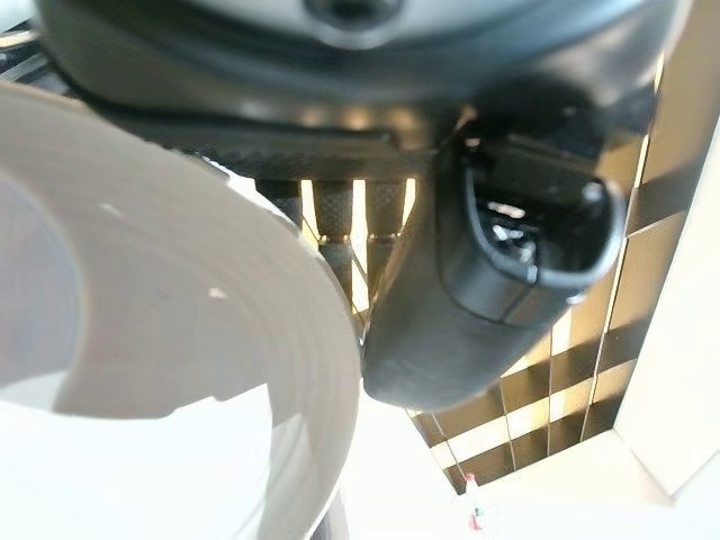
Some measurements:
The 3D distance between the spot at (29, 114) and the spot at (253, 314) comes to 7.5 cm.
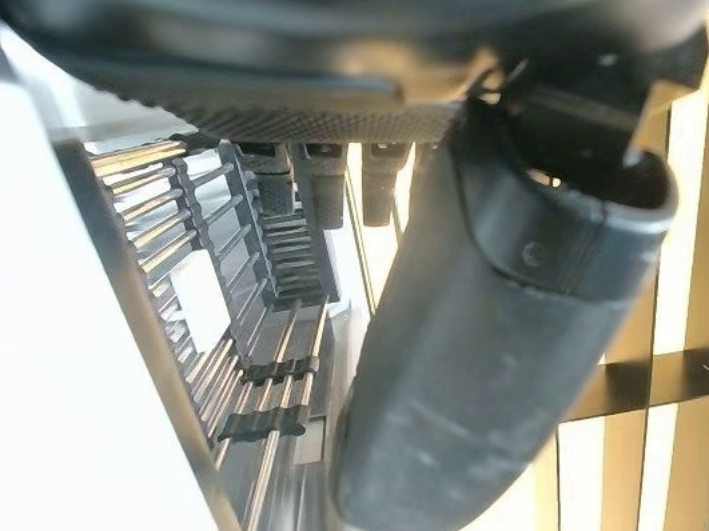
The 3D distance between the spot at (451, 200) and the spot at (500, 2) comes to 2.4 cm.
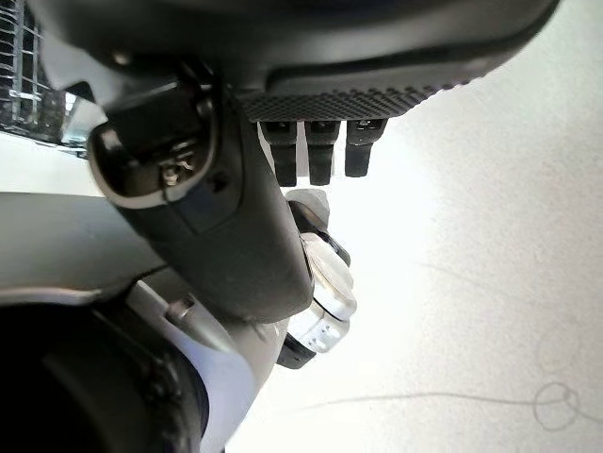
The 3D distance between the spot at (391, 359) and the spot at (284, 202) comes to 61.0 cm.
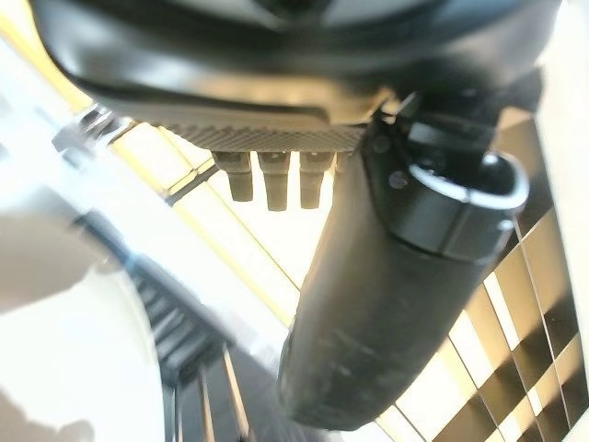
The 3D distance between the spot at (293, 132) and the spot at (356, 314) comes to 4.6 cm.
